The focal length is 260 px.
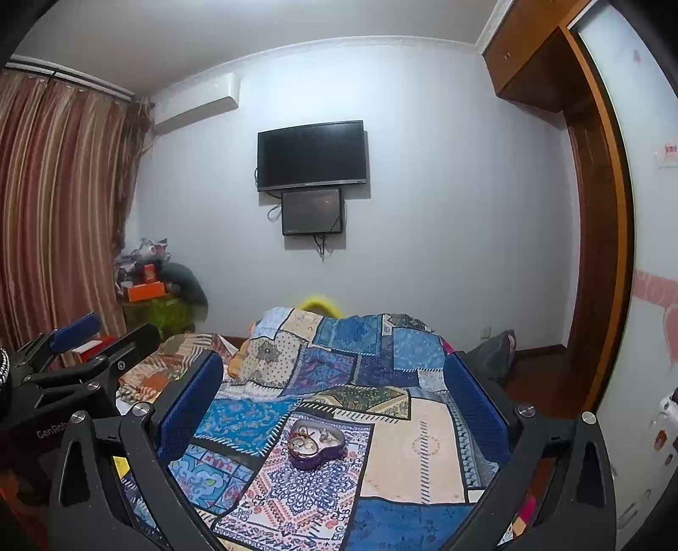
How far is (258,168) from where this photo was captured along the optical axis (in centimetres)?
161.6

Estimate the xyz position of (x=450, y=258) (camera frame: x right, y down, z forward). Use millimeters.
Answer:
(799, -147, 1605)

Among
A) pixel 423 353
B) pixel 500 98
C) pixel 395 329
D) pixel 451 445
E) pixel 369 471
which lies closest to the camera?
pixel 369 471

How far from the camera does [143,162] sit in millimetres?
1831

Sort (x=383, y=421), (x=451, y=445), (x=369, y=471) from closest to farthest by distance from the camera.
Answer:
(x=369, y=471)
(x=451, y=445)
(x=383, y=421)

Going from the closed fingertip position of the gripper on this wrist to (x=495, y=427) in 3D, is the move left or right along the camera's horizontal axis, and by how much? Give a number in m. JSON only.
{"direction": "right", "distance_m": 0.063}

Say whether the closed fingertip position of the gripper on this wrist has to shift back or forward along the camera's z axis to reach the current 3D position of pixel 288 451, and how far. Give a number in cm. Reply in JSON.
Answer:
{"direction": "forward", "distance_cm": 23.2}

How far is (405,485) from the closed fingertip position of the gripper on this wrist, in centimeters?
35.2

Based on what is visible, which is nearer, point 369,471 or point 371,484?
point 371,484

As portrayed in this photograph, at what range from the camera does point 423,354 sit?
873 mm

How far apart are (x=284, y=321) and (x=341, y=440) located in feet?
2.269

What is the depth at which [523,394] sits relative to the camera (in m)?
1.230

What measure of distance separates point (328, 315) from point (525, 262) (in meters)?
1.498

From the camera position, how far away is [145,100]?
1.594 meters

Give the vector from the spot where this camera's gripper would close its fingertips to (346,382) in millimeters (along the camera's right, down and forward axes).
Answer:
(47, 254, 582)

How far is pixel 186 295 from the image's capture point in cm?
177.6

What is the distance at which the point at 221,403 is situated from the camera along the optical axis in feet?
1.688

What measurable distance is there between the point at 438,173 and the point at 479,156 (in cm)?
36.1

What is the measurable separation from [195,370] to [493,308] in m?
1.961

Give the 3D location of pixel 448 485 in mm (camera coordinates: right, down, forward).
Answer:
(186, 324, 286)

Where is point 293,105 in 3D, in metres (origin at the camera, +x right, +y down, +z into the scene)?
(-0.260, -1.263, 1.576)

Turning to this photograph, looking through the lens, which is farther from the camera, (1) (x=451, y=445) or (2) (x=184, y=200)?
(2) (x=184, y=200)

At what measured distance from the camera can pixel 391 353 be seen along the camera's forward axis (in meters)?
0.907

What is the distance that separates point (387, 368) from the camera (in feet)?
2.750

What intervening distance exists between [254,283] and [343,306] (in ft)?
2.177

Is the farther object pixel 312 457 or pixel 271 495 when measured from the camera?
pixel 312 457

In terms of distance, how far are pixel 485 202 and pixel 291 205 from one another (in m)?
1.309
